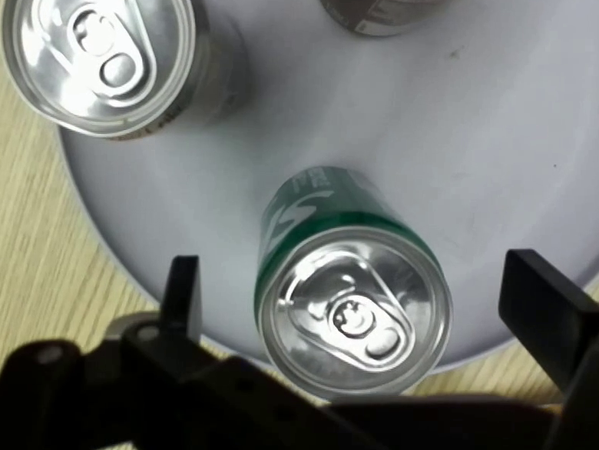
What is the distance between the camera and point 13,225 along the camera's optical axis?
0.852ft

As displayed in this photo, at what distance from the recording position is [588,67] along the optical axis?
0.253 meters

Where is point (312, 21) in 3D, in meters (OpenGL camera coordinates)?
(0.005, 0.089, -0.246)

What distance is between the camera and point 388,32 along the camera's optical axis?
231mm

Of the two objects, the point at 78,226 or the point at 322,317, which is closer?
the point at 322,317

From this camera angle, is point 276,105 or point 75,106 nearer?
point 75,106

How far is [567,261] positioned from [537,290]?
0.131 m

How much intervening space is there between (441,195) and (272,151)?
0.259 feet

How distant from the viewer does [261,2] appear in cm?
24.3

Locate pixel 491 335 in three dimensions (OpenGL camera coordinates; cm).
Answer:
(8.8, -5.1, -27.2)

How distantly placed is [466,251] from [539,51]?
0.091 m

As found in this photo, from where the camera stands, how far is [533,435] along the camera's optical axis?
9.4 centimetres

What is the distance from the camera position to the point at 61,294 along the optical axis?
26.7 centimetres

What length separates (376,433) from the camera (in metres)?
0.091

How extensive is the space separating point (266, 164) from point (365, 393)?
124 millimetres

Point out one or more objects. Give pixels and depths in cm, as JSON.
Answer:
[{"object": "silver can", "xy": [98, 37], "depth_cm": 14.2}, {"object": "green can", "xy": [319, 205], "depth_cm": 18.3}, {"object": "round grey plate", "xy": [518, 165], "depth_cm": 26.0}]

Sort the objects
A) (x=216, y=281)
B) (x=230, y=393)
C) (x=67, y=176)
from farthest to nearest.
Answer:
(x=216, y=281), (x=67, y=176), (x=230, y=393)

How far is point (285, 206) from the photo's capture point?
209 millimetres
